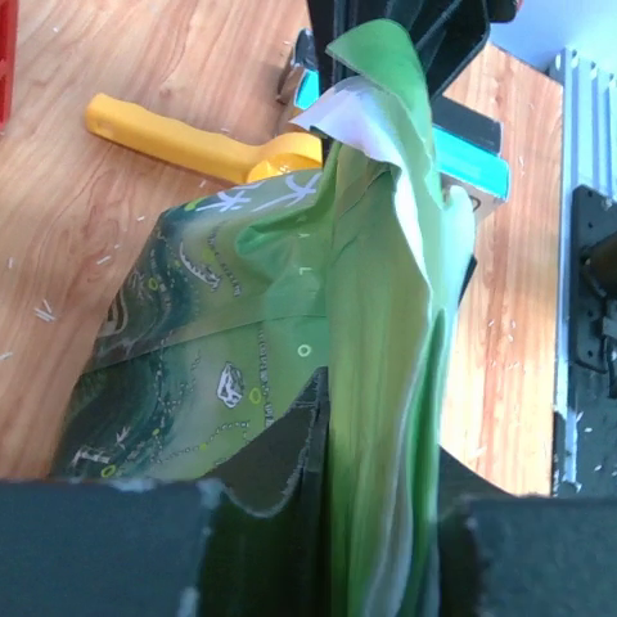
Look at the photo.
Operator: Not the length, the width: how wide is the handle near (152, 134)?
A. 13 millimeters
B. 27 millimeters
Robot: B
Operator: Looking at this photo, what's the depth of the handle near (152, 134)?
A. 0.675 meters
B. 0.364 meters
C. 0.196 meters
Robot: B
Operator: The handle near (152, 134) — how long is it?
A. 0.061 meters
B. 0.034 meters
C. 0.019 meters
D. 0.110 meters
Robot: D
